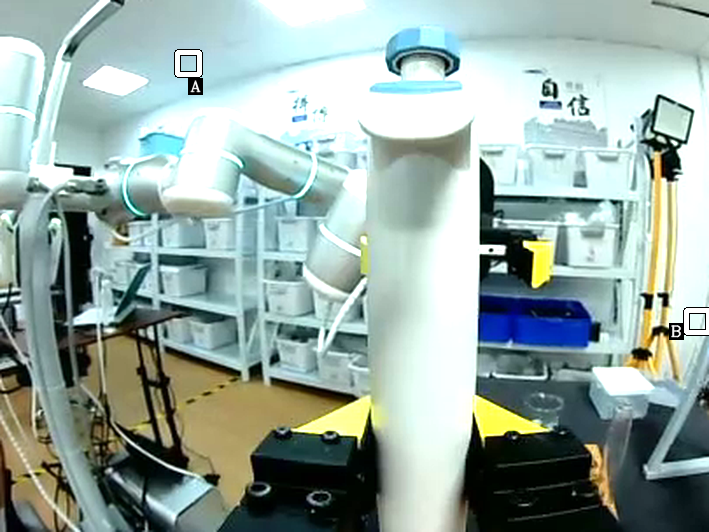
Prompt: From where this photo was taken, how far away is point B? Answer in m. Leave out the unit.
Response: 1.70

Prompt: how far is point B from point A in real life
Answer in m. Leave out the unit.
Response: 4.71

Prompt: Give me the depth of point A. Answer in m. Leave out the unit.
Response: 2.84

